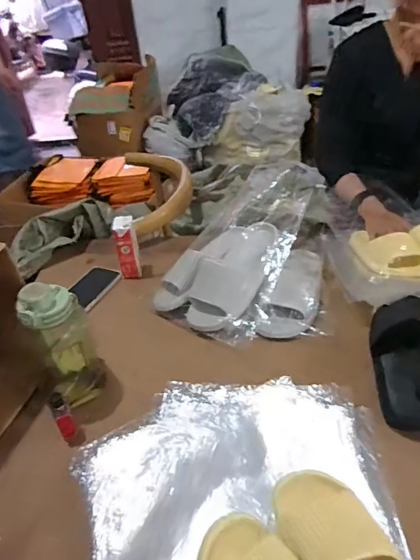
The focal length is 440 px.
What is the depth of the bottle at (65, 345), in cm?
69.6
